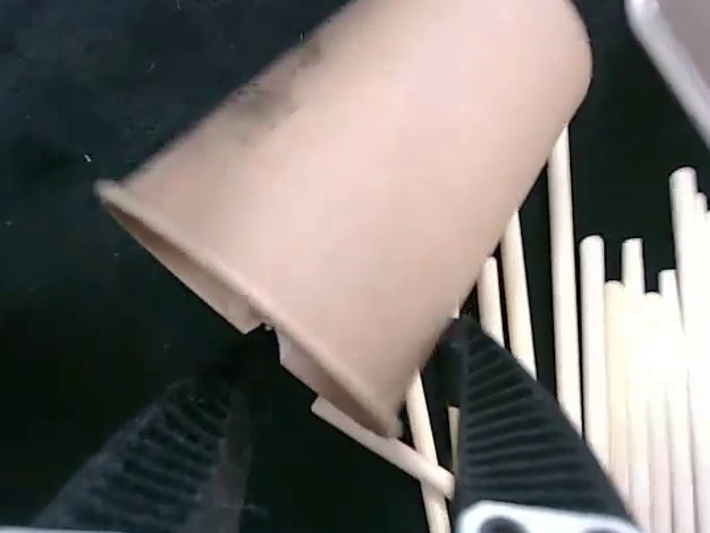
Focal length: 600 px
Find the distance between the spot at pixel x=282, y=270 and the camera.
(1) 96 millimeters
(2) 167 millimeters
1
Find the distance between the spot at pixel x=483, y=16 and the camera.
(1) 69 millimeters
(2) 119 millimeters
2
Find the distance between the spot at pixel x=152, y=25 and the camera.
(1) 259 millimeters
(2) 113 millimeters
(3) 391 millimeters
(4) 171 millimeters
4
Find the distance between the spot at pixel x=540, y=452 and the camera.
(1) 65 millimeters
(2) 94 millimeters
2
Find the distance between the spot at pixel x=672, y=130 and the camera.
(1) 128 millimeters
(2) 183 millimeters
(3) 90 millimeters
2
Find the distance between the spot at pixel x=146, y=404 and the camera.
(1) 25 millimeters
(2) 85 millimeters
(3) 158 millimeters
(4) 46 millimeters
3
